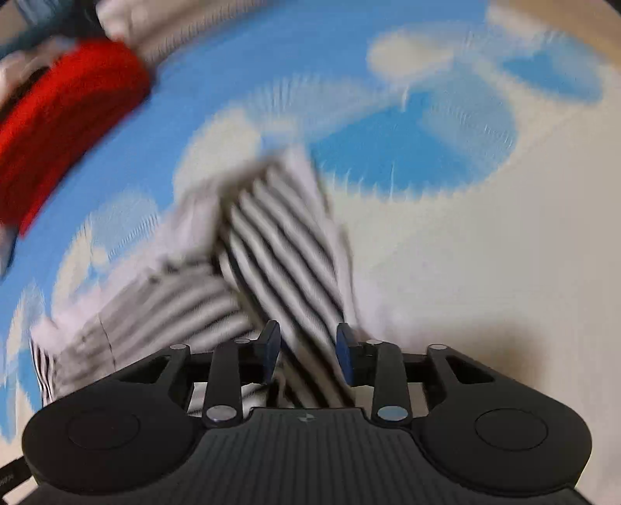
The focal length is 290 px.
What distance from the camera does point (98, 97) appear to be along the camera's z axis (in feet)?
1.306

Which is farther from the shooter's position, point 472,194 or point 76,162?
point 76,162

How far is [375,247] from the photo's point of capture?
21.4 centimetres

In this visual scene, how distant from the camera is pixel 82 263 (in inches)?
12.33

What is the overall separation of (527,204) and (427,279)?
0.116m

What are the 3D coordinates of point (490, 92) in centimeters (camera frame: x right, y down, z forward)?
(20.4, -18.9, 23.6)

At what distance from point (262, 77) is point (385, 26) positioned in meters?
0.231

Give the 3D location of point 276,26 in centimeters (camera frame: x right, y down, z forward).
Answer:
(-7.2, -51.9, 48.3)

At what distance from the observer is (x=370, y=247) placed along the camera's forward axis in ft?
0.702

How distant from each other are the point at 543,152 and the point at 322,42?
37.7cm

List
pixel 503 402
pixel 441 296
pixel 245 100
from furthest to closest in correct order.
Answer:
pixel 245 100 > pixel 441 296 > pixel 503 402

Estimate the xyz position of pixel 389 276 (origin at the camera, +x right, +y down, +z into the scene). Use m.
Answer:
(0.058, 0.011, 0.202)

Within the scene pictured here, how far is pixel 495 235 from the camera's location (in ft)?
0.624

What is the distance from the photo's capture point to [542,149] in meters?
0.198

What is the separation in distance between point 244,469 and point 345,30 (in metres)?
0.557

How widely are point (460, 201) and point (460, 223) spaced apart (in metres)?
0.020

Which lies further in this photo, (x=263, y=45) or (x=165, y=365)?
(x=263, y=45)

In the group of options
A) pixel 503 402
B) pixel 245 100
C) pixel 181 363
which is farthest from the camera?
pixel 245 100

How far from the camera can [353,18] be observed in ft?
1.320

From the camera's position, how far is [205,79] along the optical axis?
0.447 metres

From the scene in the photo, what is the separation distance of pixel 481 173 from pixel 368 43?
0.290 metres

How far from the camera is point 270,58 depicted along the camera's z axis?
0.402 meters

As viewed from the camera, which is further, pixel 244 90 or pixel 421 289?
pixel 244 90
